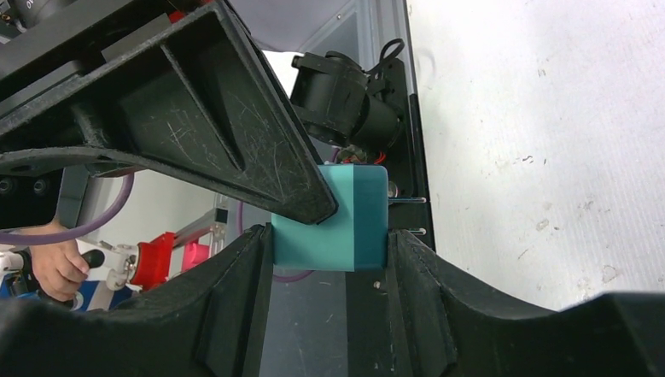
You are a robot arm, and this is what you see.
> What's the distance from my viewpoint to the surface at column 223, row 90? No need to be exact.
131 mm
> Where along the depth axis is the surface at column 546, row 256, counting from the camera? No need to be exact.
300 mm
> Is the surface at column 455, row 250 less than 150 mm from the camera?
No
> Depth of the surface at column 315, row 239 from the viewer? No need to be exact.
138 mm
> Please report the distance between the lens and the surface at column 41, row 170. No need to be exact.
152 mm
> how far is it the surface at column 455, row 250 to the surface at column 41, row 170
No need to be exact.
330 mm
